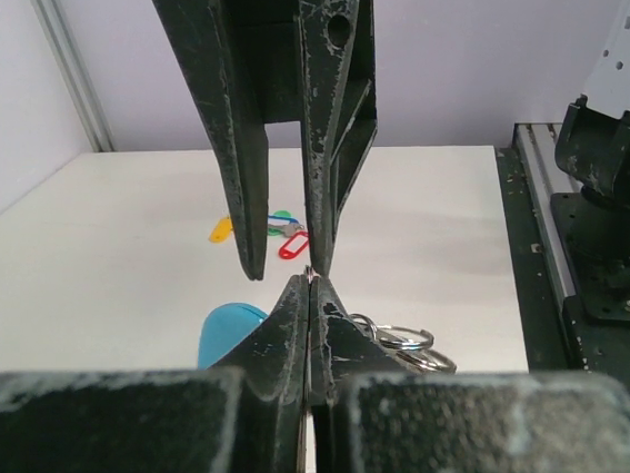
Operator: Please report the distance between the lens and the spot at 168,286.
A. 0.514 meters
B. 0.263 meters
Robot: A
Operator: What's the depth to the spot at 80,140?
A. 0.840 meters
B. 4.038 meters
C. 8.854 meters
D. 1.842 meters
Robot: A
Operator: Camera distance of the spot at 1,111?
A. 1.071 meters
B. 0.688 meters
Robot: B
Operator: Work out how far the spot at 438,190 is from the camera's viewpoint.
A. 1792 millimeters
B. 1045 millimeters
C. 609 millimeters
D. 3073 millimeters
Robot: C
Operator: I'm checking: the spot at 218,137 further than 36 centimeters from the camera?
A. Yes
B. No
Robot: B
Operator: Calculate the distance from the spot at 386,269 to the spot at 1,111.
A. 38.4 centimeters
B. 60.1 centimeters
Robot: B
